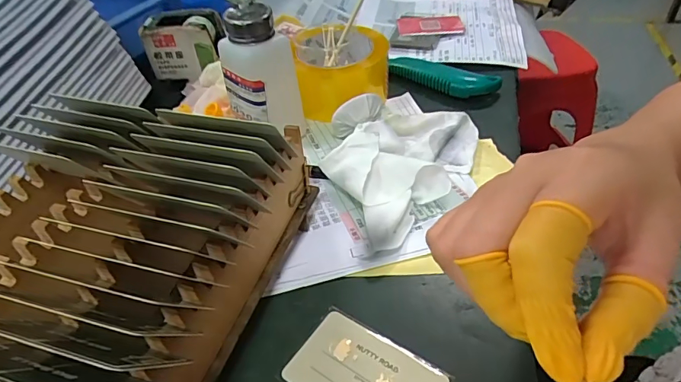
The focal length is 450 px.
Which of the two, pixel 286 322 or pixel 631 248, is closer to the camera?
pixel 631 248

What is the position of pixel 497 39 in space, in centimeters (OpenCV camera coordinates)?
(19.5, -18.9, 55.8)

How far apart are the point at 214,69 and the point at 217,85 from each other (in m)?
0.018

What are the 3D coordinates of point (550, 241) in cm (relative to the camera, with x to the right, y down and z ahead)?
(7.0, 1.7, 15.0)

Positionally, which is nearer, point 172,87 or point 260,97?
point 260,97

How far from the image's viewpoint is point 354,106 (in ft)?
1.327

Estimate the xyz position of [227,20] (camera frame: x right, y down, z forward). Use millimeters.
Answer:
(-89, -134, 355)

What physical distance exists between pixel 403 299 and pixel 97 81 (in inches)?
15.20

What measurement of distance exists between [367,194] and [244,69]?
154 mm

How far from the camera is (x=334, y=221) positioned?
35.7 centimetres

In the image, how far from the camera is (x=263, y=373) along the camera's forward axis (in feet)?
0.879

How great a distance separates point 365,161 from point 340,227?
56 mm

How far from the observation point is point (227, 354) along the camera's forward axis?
25.9 cm

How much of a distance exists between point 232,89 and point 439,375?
0.282 meters

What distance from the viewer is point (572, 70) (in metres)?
1.042

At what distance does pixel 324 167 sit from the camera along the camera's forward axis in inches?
14.85

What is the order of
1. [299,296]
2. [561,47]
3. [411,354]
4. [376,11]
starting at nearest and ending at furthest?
[411,354]
[299,296]
[376,11]
[561,47]

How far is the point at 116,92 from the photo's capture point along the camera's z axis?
0.481 m

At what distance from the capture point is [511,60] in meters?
0.521

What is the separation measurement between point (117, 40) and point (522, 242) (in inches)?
17.02

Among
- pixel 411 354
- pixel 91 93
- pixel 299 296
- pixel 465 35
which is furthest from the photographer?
pixel 465 35

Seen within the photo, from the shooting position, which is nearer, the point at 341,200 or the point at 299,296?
the point at 299,296

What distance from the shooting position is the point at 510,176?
17.9cm
